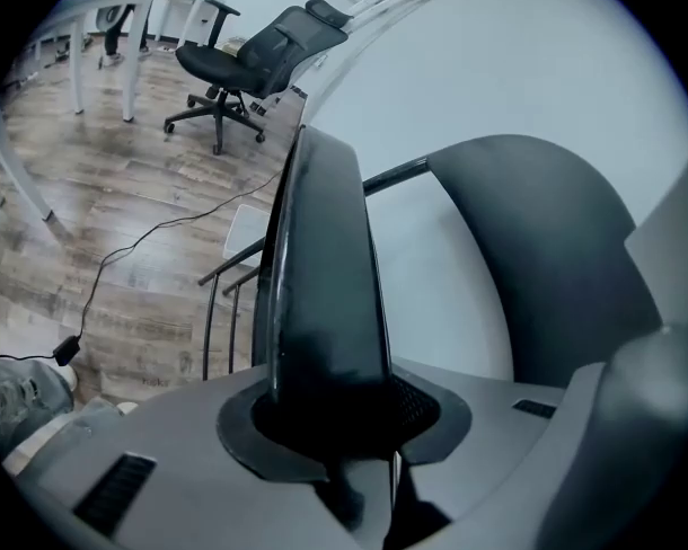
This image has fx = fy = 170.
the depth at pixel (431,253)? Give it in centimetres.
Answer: 22.4
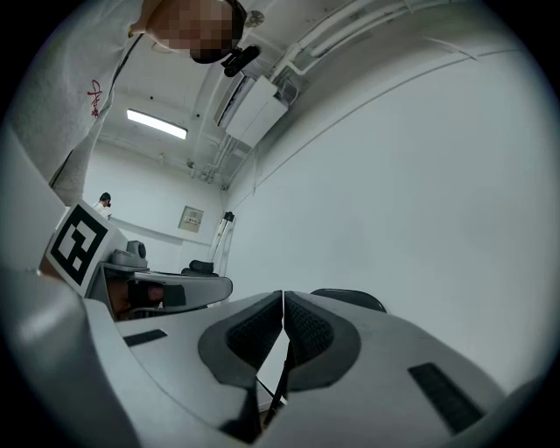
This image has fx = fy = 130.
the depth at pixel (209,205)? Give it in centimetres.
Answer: 296.6
